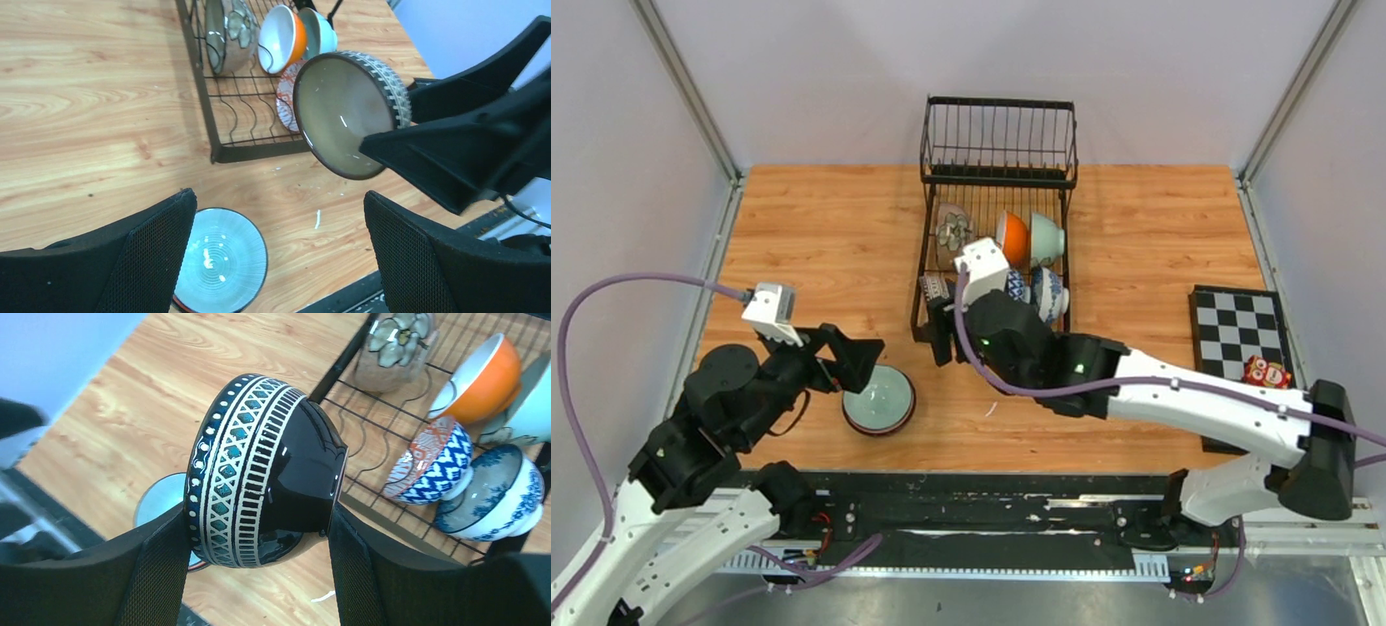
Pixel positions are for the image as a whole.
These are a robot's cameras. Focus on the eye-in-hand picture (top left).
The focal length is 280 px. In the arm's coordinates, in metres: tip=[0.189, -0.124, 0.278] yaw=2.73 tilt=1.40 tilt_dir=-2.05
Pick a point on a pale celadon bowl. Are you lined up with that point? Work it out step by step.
Pale celadon bowl: pixel (221, 260)
Going straight down, the gripper lands at: (213, 260)
Gap right in the picture ≈ 0.009 m
Gap up in the picture ≈ 0.001 m
Picture right, in the arm's axes = (cos(yaw), sin(yaw)) = (cos(2.73), sin(2.73)) = (-0.916, 0.400)
Picture up, in the arm's axes = (-sin(yaw), cos(yaw)) = (-0.400, -0.916)
Move = gap right * picture right + gap up * picture up = 0.009 * (-0.916, 0.400) + 0.001 * (-0.400, -0.916) = (-0.009, 0.003) m
New position = tip + move = (0.189, -0.124) + (-0.009, 0.003) = (0.180, -0.121) m
Distance to move = sqrt((-0.009)^2 + 0.003^2) = 0.009 m
Lined up (within 0.02 m)? 0.009 < 0.02, so yes
